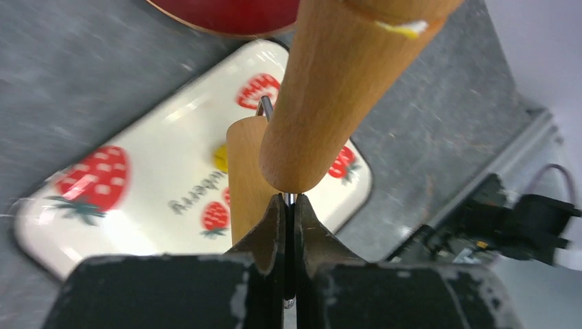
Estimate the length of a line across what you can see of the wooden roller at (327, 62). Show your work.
Actual span ≈ 2.5 cm
Edge pixels: (294, 36), (377, 101)
Span in the image = √((377 − 294)² + (101 − 36)²) = 105 px
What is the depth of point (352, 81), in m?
0.06
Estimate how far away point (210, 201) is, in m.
0.35
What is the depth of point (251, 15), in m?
0.36
